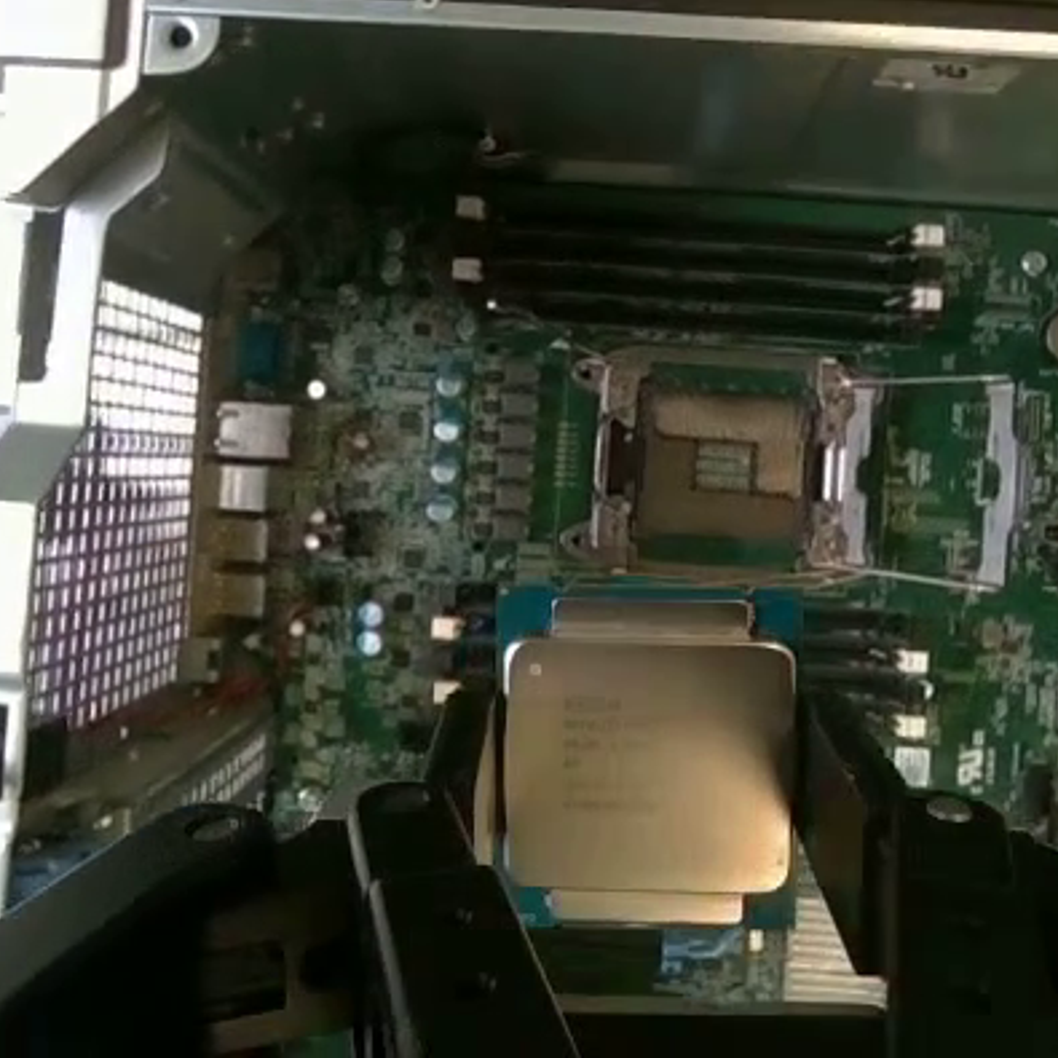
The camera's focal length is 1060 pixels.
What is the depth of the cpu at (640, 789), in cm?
14.3
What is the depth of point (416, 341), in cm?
35.8
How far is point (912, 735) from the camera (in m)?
0.334
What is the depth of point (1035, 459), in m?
0.350
